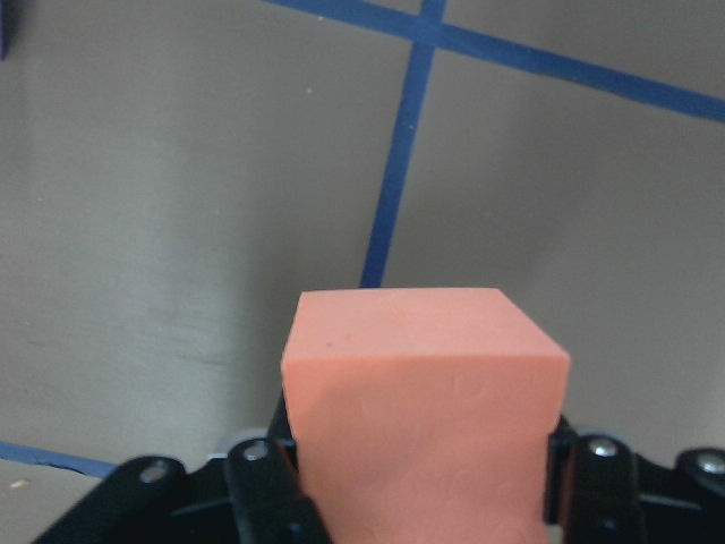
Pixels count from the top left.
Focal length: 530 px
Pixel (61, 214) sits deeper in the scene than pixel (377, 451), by 11.4 cm.
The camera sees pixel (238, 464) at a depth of 10.4 cm.
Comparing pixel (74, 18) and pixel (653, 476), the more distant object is pixel (74, 18).
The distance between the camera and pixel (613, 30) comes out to 22.0 cm.
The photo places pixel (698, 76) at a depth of 22.5 cm.
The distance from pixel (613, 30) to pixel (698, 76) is 4.3 cm.
